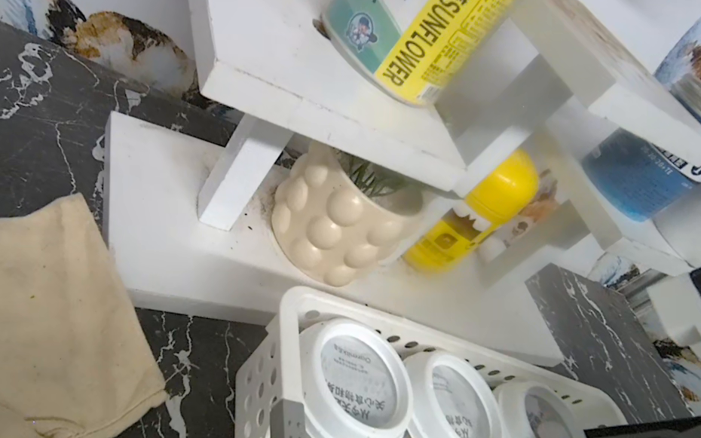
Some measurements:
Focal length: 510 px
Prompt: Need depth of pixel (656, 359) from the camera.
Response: 29.7 in

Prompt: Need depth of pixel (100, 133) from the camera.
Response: 14.0 in

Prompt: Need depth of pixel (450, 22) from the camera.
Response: 10.3 in

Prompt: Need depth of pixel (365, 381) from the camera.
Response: 10.3 in

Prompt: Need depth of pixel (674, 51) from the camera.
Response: 22.7 in

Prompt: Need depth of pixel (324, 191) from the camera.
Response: 13.6 in

